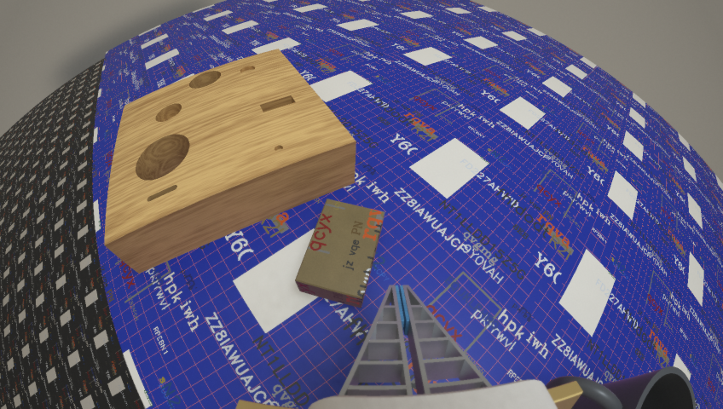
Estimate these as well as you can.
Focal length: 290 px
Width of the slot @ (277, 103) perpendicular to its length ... 1.3 centimetres
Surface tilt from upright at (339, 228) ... 90 deg
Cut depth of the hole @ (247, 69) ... 0.5 centimetres
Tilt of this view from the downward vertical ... 36 deg
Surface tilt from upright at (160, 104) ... 89 deg
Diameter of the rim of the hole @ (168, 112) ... 3.0 centimetres
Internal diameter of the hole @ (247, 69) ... 1.7 centimetres
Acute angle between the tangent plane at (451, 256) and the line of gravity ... 90 deg
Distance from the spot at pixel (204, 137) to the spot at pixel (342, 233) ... 13.8 centimetres
